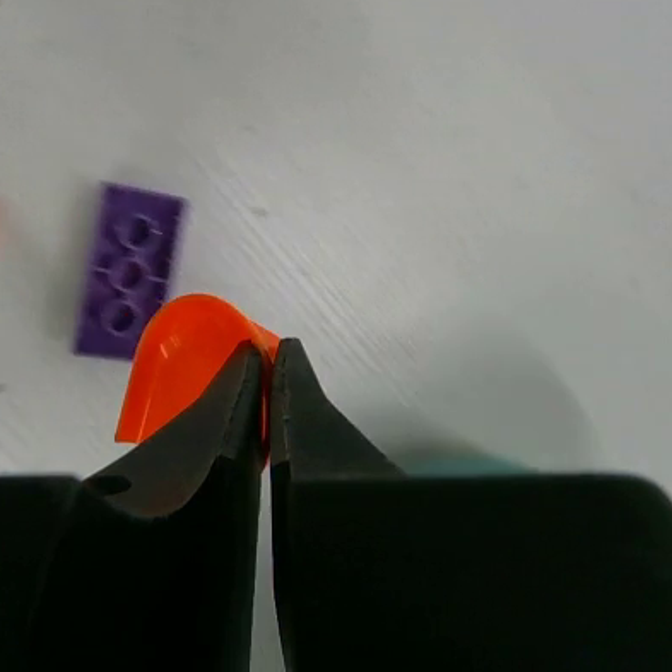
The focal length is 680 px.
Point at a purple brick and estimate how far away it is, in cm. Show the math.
Position in the image: (130, 265)
Opposite edges: (113, 356), (144, 190)
Apparent span = √((144 - 113)² + (356 - 190)²) = 169 px
Actual span ≈ 6.2 cm
Depth = focal length · actual span / apparent span = 680 · 6.2 / 169 = 24.9 cm
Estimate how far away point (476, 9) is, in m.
0.308
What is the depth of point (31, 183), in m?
0.252
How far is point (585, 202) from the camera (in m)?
0.336
